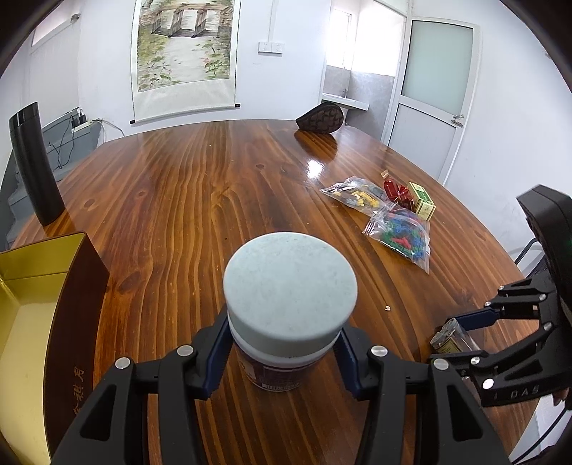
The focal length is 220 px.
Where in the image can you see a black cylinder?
(34, 165)

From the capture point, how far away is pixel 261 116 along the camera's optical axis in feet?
4.589

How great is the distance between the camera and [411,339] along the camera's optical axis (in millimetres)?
155

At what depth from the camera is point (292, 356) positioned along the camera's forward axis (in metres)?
0.075

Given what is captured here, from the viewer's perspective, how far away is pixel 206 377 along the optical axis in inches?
2.61

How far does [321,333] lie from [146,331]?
0.145 meters

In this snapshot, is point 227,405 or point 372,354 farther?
point 227,405

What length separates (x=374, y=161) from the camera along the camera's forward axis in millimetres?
455

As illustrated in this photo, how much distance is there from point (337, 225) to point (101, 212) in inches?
13.18

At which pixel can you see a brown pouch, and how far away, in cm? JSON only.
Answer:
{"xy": [322, 116], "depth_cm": 52.3}

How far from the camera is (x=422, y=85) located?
1180mm

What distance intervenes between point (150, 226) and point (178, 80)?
56.97 inches

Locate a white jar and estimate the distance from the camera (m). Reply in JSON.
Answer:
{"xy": [290, 283], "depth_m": 0.080}

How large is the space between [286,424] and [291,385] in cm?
3.2

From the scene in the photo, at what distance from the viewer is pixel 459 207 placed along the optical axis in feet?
1.213

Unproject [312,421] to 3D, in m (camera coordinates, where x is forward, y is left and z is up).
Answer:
(0.110, -0.020, -0.111)

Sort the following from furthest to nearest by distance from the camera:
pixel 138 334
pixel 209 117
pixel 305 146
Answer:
1. pixel 209 117
2. pixel 305 146
3. pixel 138 334

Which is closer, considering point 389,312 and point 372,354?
point 372,354

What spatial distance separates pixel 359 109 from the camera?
2021mm

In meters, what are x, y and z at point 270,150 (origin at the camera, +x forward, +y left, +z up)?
(0.425, 0.022, 0.209)
